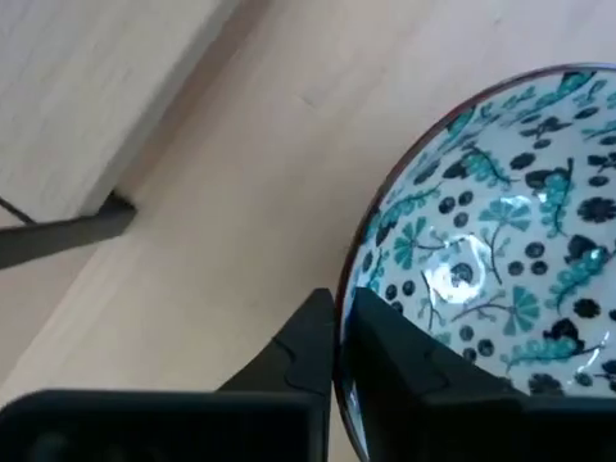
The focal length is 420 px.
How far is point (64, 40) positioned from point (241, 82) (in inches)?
2.29

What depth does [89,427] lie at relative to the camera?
0.111 feet

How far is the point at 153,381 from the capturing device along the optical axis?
0.151m

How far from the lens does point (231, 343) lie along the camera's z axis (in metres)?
0.151

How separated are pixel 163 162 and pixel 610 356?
163 millimetres

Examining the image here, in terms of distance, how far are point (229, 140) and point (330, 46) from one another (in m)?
0.047

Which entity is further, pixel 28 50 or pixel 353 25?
pixel 353 25

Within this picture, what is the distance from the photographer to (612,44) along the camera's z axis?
147 millimetres

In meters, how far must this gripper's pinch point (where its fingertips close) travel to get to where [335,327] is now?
0.025

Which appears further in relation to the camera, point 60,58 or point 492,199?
point 492,199

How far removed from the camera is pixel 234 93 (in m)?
0.142

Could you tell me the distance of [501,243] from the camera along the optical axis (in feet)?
0.487

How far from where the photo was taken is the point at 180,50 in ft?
0.323

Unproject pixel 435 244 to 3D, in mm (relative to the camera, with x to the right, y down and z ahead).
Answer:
(44, 5, 145)

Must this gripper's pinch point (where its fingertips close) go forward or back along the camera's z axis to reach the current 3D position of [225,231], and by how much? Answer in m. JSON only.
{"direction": "forward", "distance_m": 0.037}

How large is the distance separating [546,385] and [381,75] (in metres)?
0.119

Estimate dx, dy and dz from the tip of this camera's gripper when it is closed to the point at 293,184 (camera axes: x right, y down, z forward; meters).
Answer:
(-0.010, -0.037, 0.037)

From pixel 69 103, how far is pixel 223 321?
87mm

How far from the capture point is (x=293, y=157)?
0.146 m

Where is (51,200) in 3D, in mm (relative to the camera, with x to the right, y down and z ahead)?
(-64, -8, 100)

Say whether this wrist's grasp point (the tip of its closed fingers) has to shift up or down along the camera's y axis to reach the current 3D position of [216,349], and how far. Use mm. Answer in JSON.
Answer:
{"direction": "down", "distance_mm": 23}

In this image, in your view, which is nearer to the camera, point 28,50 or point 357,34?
point 28,50

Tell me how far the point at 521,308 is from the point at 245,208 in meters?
0.104

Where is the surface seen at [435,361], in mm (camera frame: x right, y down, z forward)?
(20, 21, 67)

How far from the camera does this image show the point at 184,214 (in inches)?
5.74
